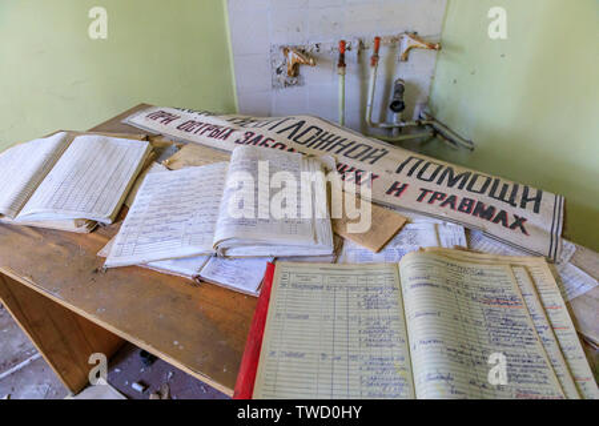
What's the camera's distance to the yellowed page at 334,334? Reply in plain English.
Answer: Approximately 586 mm.
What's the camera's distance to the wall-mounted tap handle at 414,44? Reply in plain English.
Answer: Approximately 1423 mm.
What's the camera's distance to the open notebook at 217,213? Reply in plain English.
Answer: Approximately 740 mm.
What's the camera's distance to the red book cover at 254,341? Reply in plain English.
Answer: Approximately 579 mm.
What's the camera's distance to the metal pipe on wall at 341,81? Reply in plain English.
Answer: Approximately 1475 mm.
